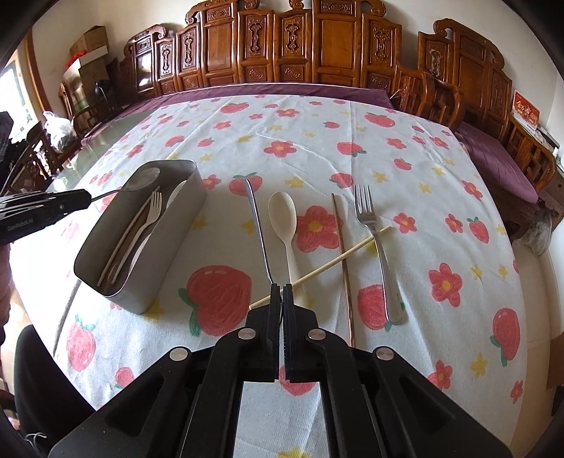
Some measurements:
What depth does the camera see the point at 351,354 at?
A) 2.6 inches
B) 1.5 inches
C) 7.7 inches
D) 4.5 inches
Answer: A) 2.6 inches
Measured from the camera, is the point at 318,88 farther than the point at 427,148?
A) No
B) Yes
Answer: B) Yes
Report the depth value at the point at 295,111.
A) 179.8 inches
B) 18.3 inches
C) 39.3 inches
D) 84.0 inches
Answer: B) 18.3 inches
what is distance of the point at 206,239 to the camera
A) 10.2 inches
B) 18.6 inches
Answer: A) 10.2 inches
